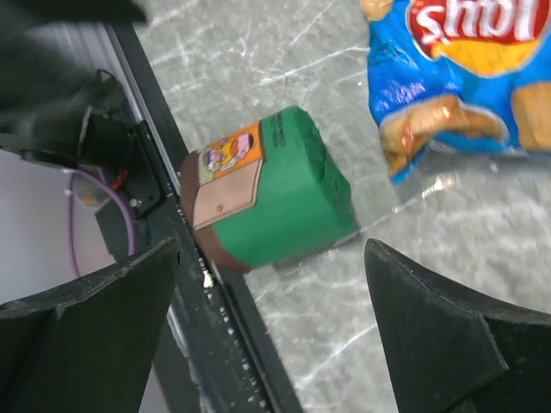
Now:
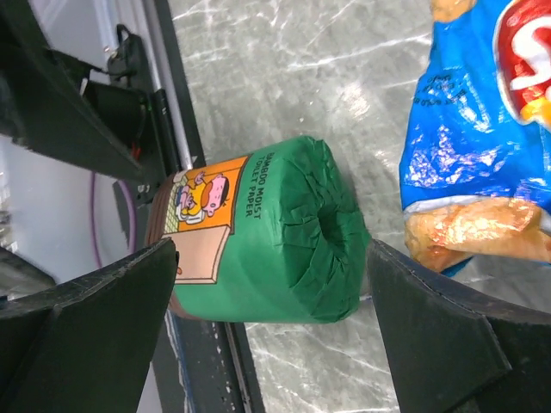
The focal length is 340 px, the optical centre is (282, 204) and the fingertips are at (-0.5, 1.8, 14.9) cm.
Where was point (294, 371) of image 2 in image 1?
[307, 320]
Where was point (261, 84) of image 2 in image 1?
[239, 98]
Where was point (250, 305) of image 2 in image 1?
[286, 214]
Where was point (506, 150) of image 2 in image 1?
[429, 75]
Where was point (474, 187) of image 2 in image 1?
[418, 98]
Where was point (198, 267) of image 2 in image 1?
[237, 197]
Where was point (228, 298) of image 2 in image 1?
[264, 217]
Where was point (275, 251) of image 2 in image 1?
[303, 162]
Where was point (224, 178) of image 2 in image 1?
[246, 134]
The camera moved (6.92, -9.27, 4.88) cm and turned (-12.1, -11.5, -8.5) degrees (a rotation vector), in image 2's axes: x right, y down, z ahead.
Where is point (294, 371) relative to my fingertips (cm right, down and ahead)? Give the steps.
Match in image 1: (307, 320)
Lens distortion: small
With the camera's turn undone = (307, 320) rotated by (12.1, 11.5, 8.5) degrees = (362, 254)
Disparity in y = 254 − 371 = -117 px
Pixels from centre = 254 − 204 = 50 px
Depth = (focal length × move down − pixels from centre × move ahead) ÷ disparity = (340 × (-9.27) − 50 × 4.88) ÷ (-117) = (-3151.8 − 244) ÷ (-117) = -3395.8 ÷ (-117) = 29.0 cm
Right of the camera = (x − centre x) × depth ÷ focal length = (294 − 282) × 29.0 ÷ 340 = 1.0 cm
Down from the camera = (y − centre y) × depth ÷ focal length = (371 − 204) × 29.0 ÷ 340 = 14.2 cm
From the fingertips = (right, down, depth) − fingertips = (1.0, 14.2, 29.0) − (-0.5, 1.8, 14.9) = (1.5, 12.4, 14.1) cm
Would closing now pinch that exact spot? no
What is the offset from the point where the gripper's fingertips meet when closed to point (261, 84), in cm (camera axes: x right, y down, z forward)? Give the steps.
Match in image 1: (239, 98)
Lens distortion: small
With the camera's turn undone = (239, 98) rotated by (12.1, 11.5, 8.5) degrees = (330, 12)
Disparity in y = 12 − 84 = -72 px
Pixels from centre = 12 − 204 = -192 px
Depth = (focal length × move down − pixels from centre × move ahead) ÷ disparity = (340 × (-9.27) − (-192) × 4.88) ÷ (-72) = (-3151.8 − (-936.96)) ÷ (-72) = -2214.84 ÷ (-72) = 30.8 cm
Right of the camera = (x − centre x) × depth ÷ focal length = (261 − 282) × 30.8 ÷ 340 = -1.9 cm
Down from the camera = (y − centre y) × depth ÷ focal length = (84 − 204) × 30.8 ÷ 340 = -10.9 cm
From the fingertips = (right, down, depth) − fingertips = (-1.9, -10.9, 30.8) − (-0.5, 1.8, 14.9) = (-1.4, -12.7, 15.9) cm
Would closing now pinch that exact spot? no
